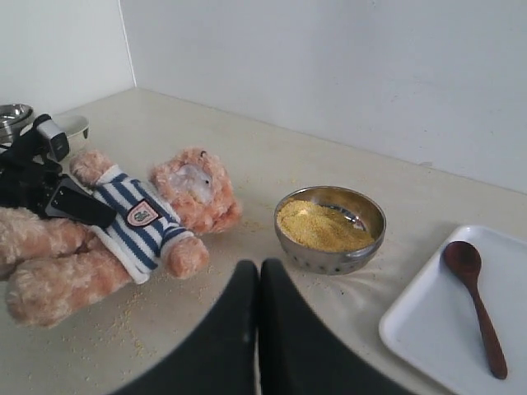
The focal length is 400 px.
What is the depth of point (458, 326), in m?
0.45
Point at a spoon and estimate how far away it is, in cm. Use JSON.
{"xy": [462, 258], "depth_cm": 51.3}
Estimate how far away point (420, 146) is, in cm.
72.6
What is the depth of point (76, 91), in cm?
103.2
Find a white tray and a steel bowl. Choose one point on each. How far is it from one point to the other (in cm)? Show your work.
White tray: at (431, 328), depth ≈ 44.4 cm
Steel bowl: at (359, 209), depth ≈ 54.3 cm
Gap across the image ≈ 13.3 cm
Depth gap = 54.3 - 44.4 = 9.9 cm
Total distance = √(gap across the image² + depth gap²) = √(13.3² + 9.9²) = 16.6 cm
